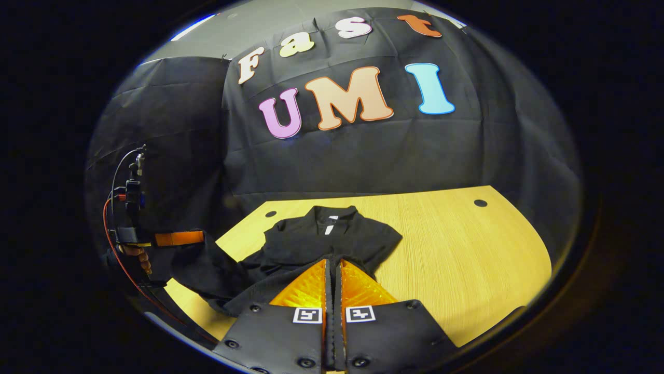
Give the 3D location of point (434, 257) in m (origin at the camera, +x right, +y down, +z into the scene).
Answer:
(0.229, 0.134, 0.300)

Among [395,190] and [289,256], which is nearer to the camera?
[289,256]

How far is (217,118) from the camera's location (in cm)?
86.1

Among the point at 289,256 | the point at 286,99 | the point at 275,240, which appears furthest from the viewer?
the point at 286,99

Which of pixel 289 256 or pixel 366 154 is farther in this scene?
pixel 366 154

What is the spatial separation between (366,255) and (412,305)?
29.1cm

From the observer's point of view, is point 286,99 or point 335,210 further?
point 286,99

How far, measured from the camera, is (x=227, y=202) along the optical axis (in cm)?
114.2

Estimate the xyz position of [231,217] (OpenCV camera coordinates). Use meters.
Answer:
(-0.759, 0.128, 1.170)

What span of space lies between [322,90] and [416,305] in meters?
0.89

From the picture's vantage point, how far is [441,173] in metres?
0.63

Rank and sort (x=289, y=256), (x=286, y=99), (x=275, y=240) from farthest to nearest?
(x=286, y=99) → (x=275, y=240) → (x=289, y=256)

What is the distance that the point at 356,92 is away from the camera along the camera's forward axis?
1.974ft

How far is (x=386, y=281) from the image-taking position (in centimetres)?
28.7

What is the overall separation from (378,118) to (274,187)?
76.5 centimetres

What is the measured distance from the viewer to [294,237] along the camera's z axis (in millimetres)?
474

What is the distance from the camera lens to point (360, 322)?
0.06 metres

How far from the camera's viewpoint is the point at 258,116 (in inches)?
32.95

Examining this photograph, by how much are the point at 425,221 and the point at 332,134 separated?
0.59m

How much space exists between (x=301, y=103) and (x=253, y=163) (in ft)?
1.79

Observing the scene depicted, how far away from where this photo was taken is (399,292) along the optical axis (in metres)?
0.25

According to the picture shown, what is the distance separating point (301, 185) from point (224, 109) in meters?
0.89

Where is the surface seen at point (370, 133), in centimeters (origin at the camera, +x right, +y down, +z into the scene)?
(18.4, -35.0, 68.6)
